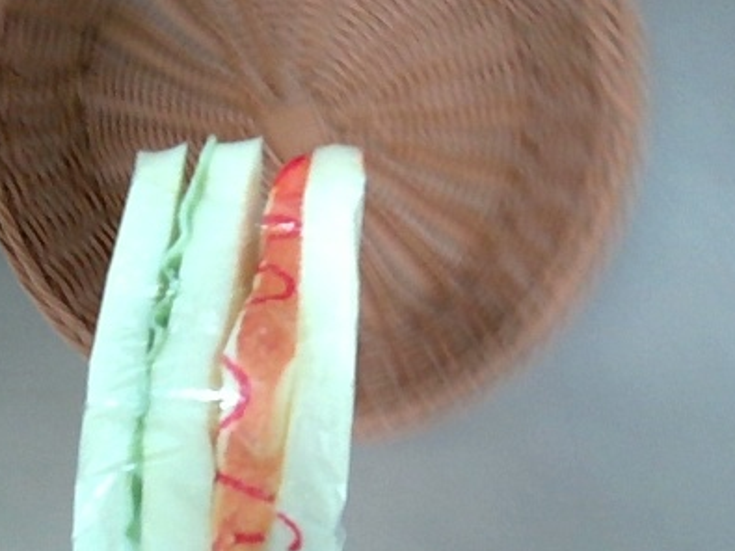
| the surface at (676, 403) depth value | 15.5 in |
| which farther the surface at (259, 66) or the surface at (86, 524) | the surface at (259, 66) |
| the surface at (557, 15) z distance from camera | 12.4 in |
